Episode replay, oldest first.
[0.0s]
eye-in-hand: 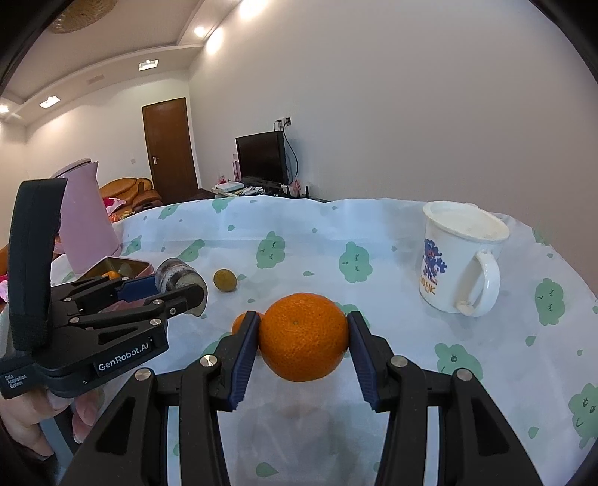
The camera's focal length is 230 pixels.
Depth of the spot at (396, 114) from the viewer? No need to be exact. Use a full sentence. In camera coordinates, the spot at (396, 114) has a depth of 1.0 metres.
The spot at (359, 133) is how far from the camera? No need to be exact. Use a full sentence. From the look of it, the spot at (359, 133) is 1.2 metres from the camera.
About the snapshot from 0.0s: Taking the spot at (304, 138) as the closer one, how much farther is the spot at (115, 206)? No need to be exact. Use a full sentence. Measured from the camera, the spot at (115, 206) sits behind the spot at (304, 138) by 1.0 metres.
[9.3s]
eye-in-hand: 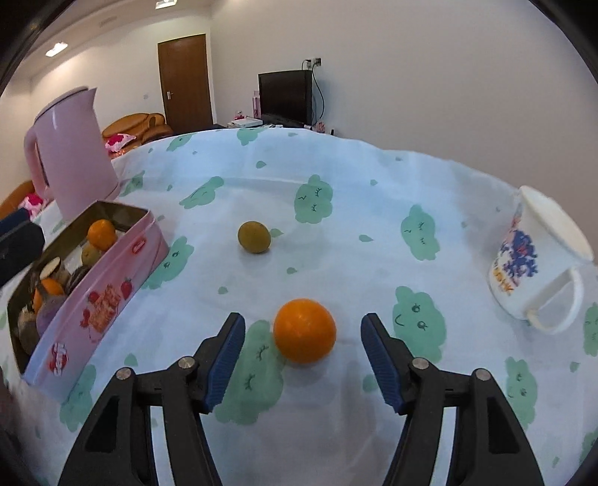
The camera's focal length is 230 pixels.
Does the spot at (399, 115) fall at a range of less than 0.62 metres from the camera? nope
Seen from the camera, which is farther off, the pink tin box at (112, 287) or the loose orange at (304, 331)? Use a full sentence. As for the pink tin box at (112, 287) and the loose orange at (304, 331), the farther away is the pink tin box.
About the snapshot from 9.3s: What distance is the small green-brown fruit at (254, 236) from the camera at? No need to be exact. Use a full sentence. The estimated depth of the small green-brown fruit at (254, 236) from the camera is 0.2 metres.
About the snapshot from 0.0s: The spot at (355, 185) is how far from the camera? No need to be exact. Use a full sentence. The depth of the spot at (355, 185) is 1.4 metres.
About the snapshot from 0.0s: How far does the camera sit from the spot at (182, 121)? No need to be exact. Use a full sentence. The camera is separated from the spot at (182, 121) by 3.3 metres.
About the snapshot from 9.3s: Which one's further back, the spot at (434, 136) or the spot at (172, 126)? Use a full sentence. Comparing the spot at (172, 126) and the spot at (434, 136), the more distant object is the spot at (172, 126).
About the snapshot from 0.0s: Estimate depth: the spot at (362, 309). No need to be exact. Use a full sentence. The image puts the spot at (362, 309) at a depth of 0.2 metres.
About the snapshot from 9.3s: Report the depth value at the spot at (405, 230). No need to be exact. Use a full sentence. The spot at (405, 230) has a depth from the camera of 0.2 metres.
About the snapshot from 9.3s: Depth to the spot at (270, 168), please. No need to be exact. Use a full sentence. Measured from the camera, the spot at (270, 168) is 0.3 metres away.
